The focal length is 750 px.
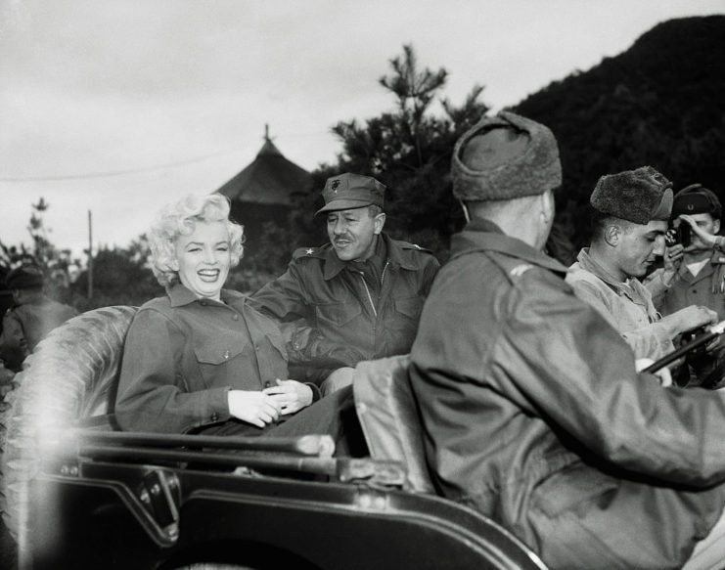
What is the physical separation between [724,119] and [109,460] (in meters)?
18.3

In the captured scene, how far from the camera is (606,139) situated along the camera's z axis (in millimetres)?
20516

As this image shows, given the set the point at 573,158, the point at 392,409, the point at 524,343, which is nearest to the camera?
the point at 524,343

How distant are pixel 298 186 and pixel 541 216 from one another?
3149 centimetres

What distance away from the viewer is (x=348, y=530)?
1.87 meters

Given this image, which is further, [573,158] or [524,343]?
[573,158]

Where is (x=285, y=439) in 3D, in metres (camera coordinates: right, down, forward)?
(-0.21, 0.42, 2.04)

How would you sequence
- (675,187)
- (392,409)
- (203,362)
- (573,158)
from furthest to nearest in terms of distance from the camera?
1. (573,158)
2. (675,187)
3. (203,362)
4. (392,409)

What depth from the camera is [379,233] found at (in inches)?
194

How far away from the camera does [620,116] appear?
28688 millimetres

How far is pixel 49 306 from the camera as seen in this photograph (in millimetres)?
7887

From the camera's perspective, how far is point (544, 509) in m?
1.80

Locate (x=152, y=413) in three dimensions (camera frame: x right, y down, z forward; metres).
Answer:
(-0.78, 0.47, 2.78)

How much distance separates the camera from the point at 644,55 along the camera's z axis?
41000 mm

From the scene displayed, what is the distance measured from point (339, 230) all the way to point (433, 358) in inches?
114

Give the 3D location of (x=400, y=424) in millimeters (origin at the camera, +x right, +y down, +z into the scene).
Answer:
(107, 394, 2115)

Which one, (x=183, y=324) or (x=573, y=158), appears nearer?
(x=183, y=324)

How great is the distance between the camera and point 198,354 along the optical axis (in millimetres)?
3090

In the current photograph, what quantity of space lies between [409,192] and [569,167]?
10538 mm

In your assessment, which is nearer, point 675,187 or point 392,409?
point 392,409

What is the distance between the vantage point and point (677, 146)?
51.7 feet

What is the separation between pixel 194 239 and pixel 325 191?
1.72 meters

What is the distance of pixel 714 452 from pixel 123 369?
81.1 inches
